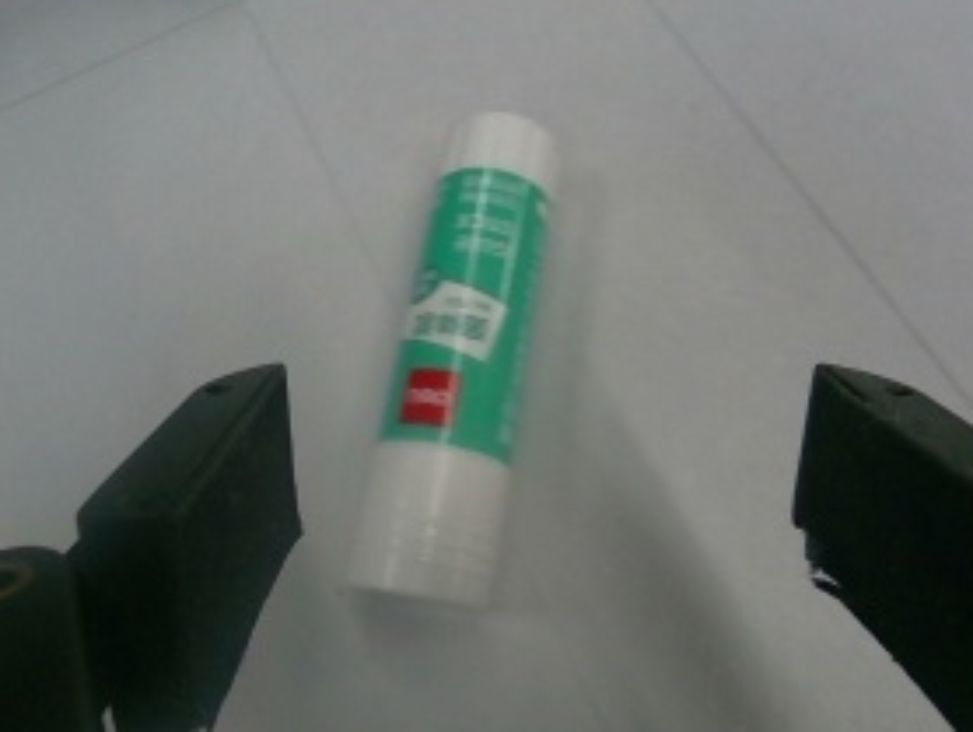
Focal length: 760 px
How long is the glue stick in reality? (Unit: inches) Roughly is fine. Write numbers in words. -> Four inches.
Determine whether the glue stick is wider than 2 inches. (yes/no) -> No.
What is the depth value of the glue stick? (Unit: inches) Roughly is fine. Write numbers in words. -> Five inches.
